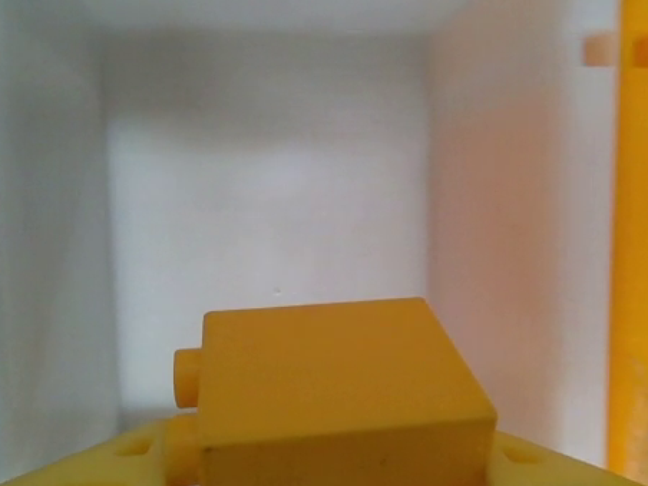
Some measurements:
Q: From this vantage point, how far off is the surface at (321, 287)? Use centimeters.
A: 18
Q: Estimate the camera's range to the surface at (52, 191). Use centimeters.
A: 12
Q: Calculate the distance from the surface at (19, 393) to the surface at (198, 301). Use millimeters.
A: 76
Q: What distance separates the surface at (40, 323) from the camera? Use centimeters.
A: 11
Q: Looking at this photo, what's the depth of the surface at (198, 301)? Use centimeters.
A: 17
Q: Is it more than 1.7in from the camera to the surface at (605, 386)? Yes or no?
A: Yes.
